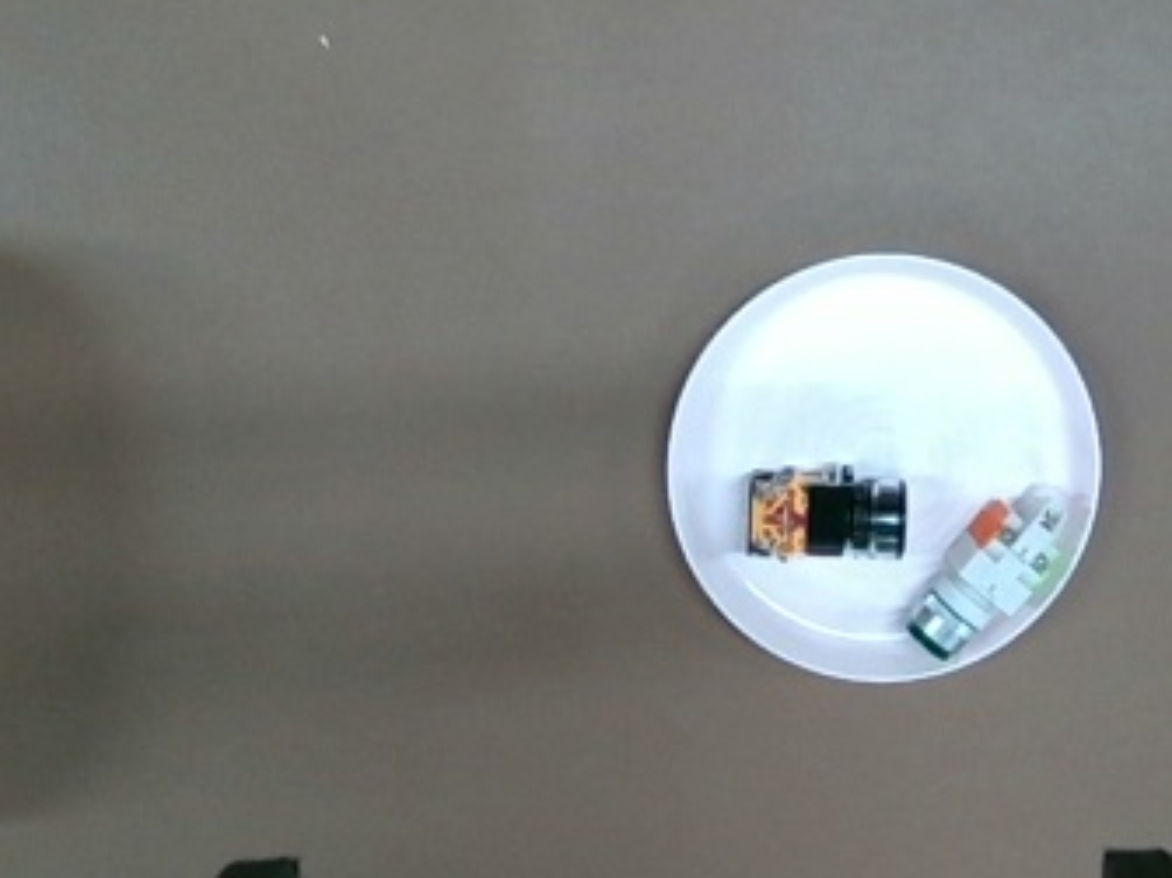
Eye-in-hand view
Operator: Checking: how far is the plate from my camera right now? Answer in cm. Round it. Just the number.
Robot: 58
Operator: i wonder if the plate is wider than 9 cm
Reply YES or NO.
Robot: YES
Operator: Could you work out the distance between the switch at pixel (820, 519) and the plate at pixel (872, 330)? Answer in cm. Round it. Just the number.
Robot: 8
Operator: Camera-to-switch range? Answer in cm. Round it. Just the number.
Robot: 56
